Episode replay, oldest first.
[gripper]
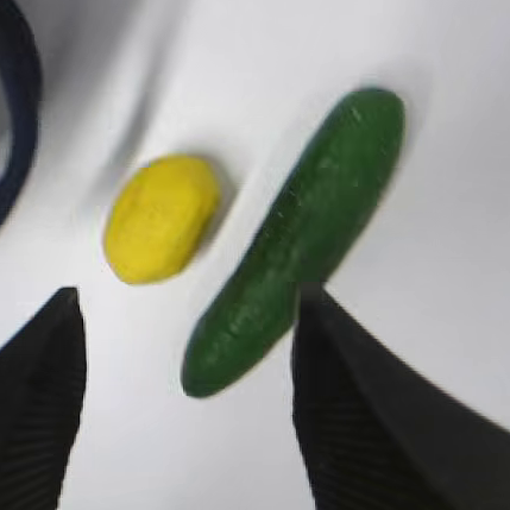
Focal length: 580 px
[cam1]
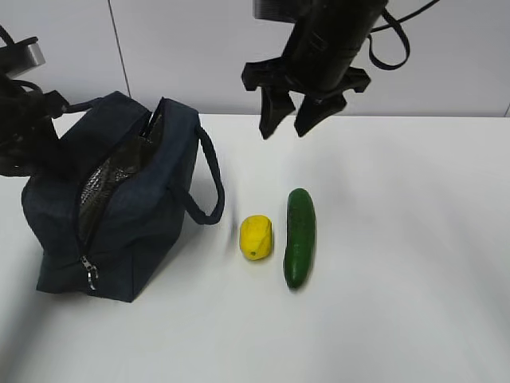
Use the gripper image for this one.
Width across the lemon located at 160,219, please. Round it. Best guess: 4 centimetres.
